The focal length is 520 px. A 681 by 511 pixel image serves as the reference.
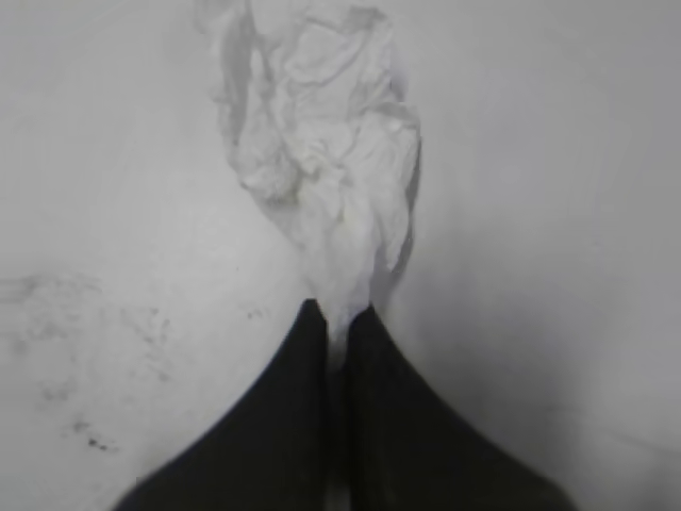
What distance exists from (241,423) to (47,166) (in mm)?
99

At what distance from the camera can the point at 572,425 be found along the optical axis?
14.0 cm

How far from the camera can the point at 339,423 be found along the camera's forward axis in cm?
12.7

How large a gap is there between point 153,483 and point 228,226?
0.279 feet

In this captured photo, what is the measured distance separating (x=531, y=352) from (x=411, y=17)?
0.097m

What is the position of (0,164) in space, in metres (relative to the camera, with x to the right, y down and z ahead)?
(-0.088, -0.018, 0.136)

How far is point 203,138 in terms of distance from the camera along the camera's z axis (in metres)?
0.139

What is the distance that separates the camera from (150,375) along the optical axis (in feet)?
0.441

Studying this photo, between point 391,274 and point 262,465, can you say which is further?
point 391,274

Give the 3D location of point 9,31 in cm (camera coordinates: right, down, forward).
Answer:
(-8.8, -5.4, 13.8)

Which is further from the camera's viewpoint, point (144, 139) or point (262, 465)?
point (144, 139)

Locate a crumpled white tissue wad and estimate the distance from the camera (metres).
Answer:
[319, 138], 0.130 metres

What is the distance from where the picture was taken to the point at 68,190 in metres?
0.136

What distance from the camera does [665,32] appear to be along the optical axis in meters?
0.150

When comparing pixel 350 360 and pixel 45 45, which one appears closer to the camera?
pixel 350 360

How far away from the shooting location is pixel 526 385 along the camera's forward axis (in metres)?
0.140

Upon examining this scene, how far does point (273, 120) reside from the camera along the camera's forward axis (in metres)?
0.131

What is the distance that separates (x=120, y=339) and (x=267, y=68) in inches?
3.09
